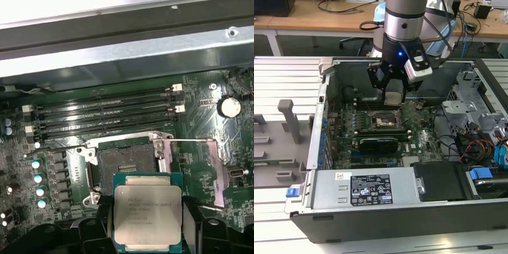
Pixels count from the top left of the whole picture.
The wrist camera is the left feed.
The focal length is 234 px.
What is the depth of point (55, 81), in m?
0.219
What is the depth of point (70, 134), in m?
0.245
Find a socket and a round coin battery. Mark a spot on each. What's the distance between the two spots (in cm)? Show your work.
Socket: at (125, 162), depth ≈ 24.4 cm
Round coin battery: at (229, 106), depth ≈ 23.9 cm
Gap across the image ≈ 12.1 cm
Depth gap = 24.4 - 23.9 = 0.5 cm
Total distance = √(gap across the image² + depth gap²) = √(12.1² + 0.5²) = 12.1 cm
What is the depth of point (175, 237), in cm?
14.3
